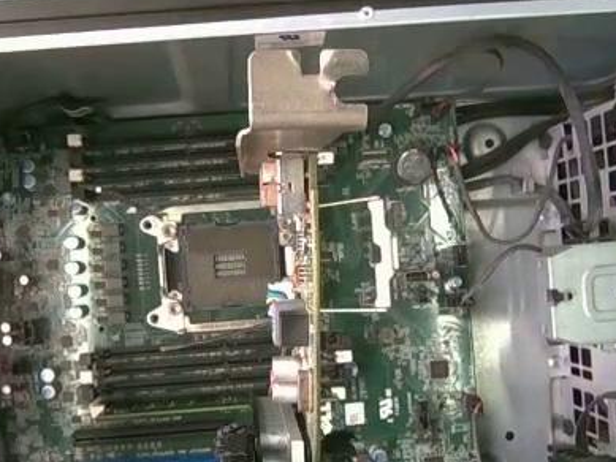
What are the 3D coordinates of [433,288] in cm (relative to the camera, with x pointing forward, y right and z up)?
(38.3, 7.5, -3.5)

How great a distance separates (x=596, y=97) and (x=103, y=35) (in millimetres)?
291

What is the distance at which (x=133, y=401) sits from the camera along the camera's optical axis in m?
0.355

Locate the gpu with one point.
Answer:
(300, 358)

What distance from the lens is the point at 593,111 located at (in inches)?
14.36

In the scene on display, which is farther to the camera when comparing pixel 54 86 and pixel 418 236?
pixel 418 236

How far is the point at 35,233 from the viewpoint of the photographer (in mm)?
359

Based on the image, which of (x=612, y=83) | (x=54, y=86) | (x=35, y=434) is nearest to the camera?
(x=54, y=86)

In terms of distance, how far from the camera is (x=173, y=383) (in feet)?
1.179

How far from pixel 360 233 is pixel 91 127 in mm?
172

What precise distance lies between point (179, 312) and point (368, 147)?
0.491 ft

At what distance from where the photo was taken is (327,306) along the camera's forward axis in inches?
14.71

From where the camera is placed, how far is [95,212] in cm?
36.3

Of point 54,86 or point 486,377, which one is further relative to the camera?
point 486,377

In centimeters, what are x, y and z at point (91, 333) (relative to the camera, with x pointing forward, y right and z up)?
(35.9, -12.9, -6.1)

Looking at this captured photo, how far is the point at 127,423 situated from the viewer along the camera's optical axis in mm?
356

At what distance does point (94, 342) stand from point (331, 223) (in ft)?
0.520

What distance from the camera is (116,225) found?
363 millimetres
